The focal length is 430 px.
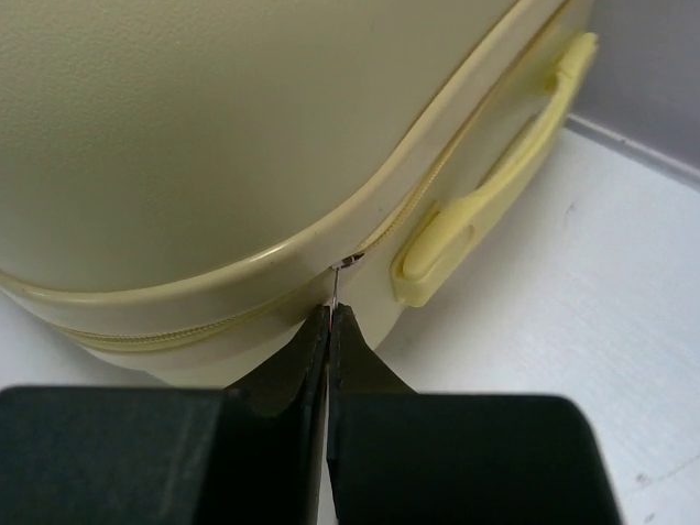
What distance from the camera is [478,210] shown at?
174 millimetres

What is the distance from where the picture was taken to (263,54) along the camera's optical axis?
0.093 meters

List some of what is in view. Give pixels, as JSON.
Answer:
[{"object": "side handle", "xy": [493, 181]}]

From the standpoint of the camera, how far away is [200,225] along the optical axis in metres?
0.108

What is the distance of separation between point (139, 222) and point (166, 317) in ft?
0.096

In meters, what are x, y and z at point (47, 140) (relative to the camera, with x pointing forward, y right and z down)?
(0.086, -0.061, -0.025)

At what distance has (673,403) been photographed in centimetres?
20.4

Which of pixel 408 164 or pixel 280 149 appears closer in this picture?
pixel 280 149

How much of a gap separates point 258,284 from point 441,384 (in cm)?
14.5

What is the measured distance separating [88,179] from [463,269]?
8.73 inches

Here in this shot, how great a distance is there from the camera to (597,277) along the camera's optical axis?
25.3 centimetres

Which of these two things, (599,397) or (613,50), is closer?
(599,397)

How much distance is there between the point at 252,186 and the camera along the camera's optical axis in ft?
0.352

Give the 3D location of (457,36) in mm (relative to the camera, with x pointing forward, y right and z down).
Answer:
(124, 31, -65)

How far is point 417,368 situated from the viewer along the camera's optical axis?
9.33 inches

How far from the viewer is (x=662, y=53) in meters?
0.281

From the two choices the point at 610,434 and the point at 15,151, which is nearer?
the point at 15,151

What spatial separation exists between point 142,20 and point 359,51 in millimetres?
48
